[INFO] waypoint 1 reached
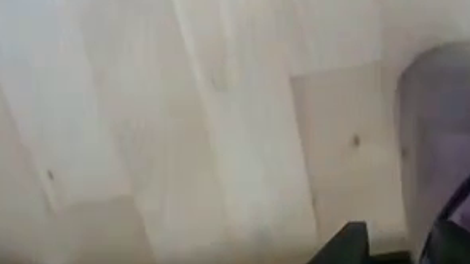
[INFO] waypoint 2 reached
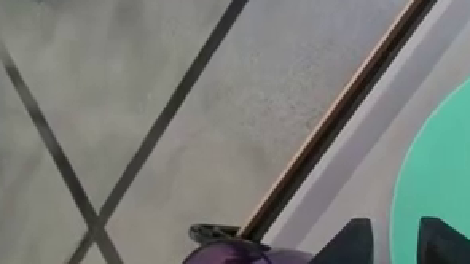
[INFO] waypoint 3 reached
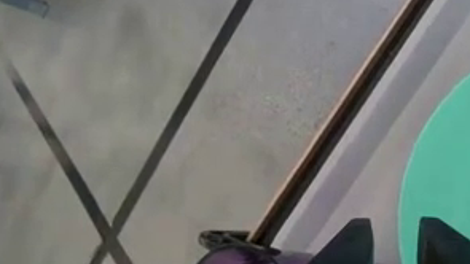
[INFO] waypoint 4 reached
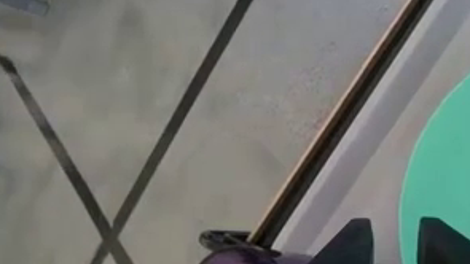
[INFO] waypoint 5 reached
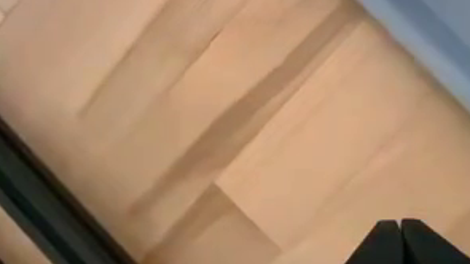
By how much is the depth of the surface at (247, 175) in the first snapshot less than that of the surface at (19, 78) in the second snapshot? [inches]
111 inches

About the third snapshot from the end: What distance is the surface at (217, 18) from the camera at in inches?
80 inches

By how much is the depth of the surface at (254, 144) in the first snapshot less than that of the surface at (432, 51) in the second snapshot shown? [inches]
4 inches

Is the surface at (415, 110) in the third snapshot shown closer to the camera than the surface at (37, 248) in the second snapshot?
yes

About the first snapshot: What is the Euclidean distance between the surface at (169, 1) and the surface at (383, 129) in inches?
5 inches

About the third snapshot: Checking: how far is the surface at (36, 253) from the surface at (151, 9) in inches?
53 inches

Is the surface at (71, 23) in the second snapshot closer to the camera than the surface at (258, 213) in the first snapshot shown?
no

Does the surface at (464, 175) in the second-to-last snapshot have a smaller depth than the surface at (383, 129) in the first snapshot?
no

